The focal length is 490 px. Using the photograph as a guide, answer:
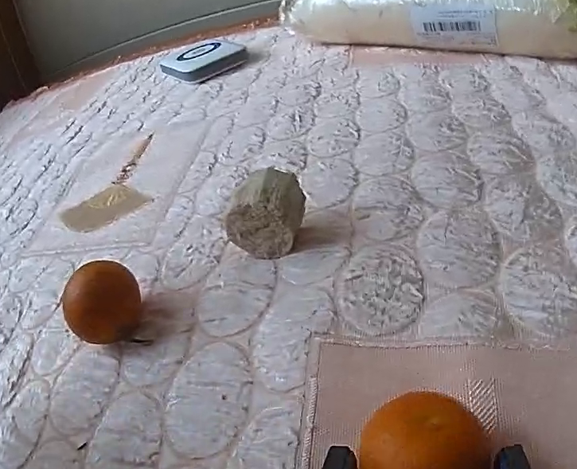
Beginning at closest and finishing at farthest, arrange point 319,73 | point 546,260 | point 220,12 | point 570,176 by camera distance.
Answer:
1. point 546,260
2. point 570,176
3. point 319,73
4. point 220,12

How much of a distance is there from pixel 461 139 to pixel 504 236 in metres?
0.080

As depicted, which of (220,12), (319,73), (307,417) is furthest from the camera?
(220,12)

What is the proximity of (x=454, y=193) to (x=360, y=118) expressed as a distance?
0.319 feet

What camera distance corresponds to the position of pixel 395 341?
0.150m

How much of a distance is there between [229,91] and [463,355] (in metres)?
0.296

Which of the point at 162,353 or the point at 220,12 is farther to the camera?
the point at 220,12

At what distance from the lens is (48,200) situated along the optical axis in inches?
12.57

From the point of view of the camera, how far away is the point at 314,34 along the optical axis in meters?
0.387

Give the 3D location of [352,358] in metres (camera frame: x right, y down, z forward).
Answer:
(0.020, 0.039, 0.150)

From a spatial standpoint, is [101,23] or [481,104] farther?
[101,23]

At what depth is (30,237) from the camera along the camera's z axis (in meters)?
0.287

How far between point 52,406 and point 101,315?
4.3 centimetres

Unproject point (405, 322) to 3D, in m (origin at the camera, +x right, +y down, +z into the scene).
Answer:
(0.038, 0.029, 0.156)

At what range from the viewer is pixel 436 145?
239mm

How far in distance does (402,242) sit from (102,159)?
9.65 inches

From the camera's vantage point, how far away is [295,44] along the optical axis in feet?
1.422

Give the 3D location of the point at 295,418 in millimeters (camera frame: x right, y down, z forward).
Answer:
(1, 54, 138)

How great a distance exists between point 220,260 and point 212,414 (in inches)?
2.99

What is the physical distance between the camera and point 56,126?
456mm

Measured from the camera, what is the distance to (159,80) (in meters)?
0.456

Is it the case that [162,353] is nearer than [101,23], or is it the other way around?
[162,353]

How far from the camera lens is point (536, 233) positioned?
0.566 ft
